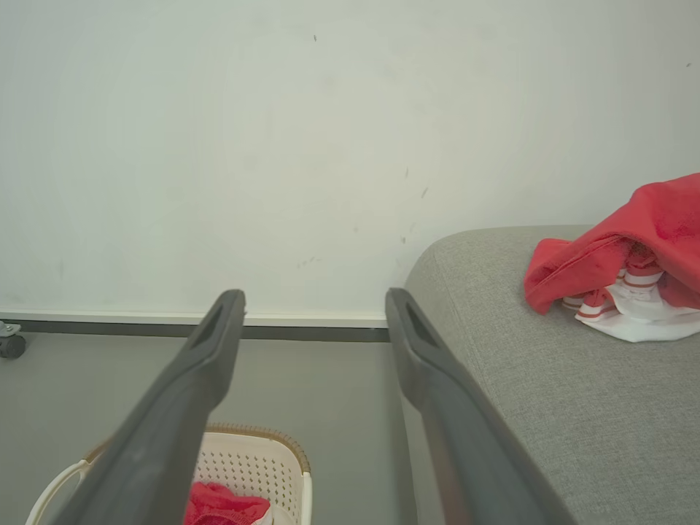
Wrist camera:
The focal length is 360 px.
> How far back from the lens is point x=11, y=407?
Close to 64.0 cm.
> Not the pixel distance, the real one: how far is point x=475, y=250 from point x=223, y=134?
Looks like 46.5 cm.
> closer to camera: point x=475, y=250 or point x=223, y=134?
The nearer one is point x=475, y=250.
